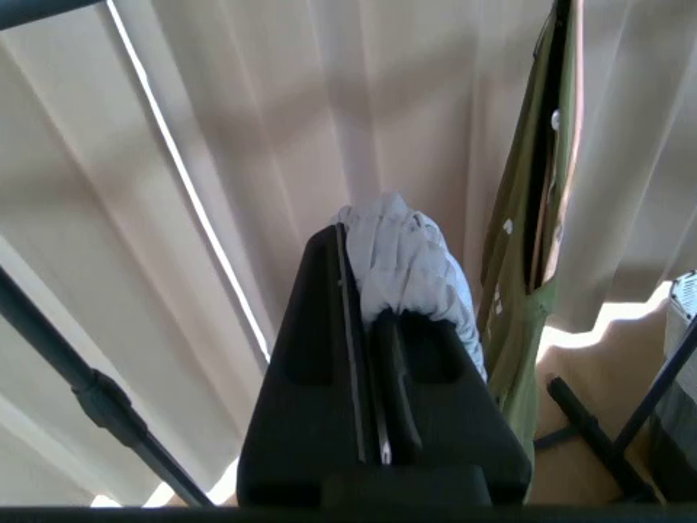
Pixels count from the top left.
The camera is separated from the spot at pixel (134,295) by 0.61 m.
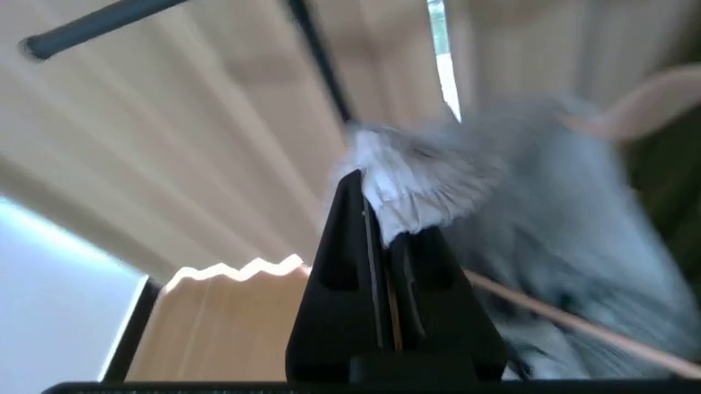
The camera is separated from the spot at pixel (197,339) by 1.45 m.
